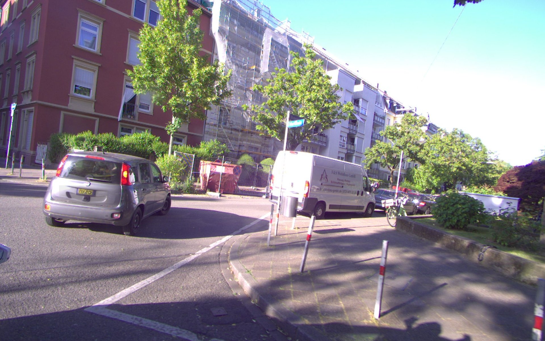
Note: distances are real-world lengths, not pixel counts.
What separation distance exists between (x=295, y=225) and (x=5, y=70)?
30219 millimetres

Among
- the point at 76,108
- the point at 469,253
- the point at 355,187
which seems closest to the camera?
the point at 469,253

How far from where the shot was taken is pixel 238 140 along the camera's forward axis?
28.6m

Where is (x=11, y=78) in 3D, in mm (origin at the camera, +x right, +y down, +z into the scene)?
(-22018, -8024, 23489)

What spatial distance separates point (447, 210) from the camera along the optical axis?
9674 mm

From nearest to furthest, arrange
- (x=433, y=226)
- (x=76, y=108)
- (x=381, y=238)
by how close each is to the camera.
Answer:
(x=381, y=238) < (x=433, y=226) < (x=76, y=108)

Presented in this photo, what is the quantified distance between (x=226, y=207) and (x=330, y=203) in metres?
4.20

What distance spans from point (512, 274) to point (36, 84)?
25098 mm

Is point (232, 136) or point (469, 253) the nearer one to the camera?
point (469, 253)

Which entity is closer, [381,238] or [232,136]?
[381,238]

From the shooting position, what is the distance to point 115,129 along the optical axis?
21041mm

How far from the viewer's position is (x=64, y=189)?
16.1ft

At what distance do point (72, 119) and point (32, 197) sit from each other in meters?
13.7

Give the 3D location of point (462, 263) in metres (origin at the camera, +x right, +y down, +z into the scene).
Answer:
(4.17, 1.82, 6.18)

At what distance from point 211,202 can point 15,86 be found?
22112 millimetres

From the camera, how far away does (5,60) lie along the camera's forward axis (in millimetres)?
25317

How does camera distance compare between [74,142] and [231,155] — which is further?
[231,155]

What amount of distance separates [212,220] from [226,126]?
2086 cm

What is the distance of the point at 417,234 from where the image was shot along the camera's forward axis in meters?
8.80

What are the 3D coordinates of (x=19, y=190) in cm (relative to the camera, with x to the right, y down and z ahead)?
(-840, 40, 926)

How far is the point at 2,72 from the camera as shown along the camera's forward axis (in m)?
25.6

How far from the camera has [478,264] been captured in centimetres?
622

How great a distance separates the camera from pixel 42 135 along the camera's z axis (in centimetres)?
1820
